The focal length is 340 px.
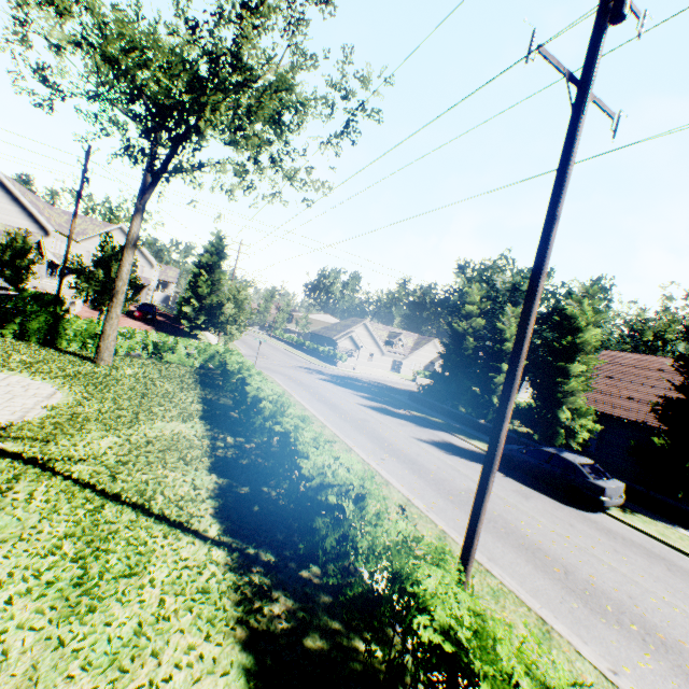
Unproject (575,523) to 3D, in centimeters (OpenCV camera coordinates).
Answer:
(777, 603, 1159)

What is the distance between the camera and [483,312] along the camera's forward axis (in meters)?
28.3

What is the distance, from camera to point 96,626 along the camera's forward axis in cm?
443

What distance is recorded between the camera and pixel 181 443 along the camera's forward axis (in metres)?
10.4

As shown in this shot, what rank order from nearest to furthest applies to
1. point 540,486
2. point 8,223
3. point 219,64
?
point 540,486
point 219,64
point 8,223

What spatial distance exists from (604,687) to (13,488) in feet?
35.0

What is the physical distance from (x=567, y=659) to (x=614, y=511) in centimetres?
1055

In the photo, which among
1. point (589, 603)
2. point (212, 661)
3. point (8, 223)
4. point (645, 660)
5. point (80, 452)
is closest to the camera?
point (212, 661)

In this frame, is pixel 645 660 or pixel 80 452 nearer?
pixel 645 660

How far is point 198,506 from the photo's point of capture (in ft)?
24.3

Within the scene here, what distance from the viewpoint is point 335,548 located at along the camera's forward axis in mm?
6496

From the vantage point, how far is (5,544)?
211 inches

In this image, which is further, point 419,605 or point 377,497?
point 377,497

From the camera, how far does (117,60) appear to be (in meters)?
16.1

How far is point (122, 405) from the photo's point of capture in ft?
41.0

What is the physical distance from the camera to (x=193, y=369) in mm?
21344

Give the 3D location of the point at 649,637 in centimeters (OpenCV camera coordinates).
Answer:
(597, 574, 674)

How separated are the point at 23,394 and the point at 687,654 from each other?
18.3 m

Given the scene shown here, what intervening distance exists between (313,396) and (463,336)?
1332 cm

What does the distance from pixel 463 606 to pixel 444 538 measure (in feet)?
16.1

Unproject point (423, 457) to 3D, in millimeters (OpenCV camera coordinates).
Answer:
(3451, 4906, 15023)

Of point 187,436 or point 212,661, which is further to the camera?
point 187,436

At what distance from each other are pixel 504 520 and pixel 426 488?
95.8 inches
